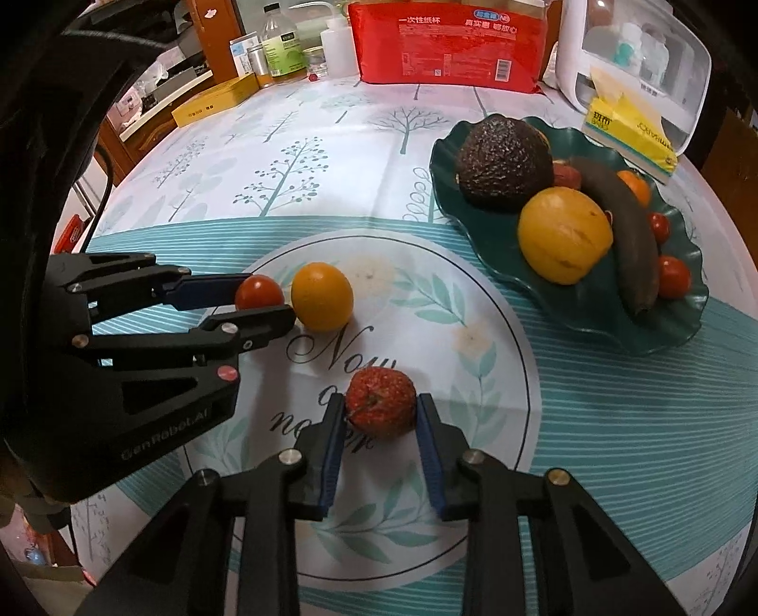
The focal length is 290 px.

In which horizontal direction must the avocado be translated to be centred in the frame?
left
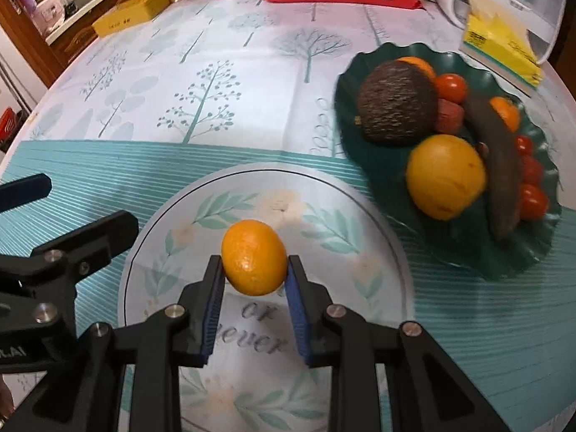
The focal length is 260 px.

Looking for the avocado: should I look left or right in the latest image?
right
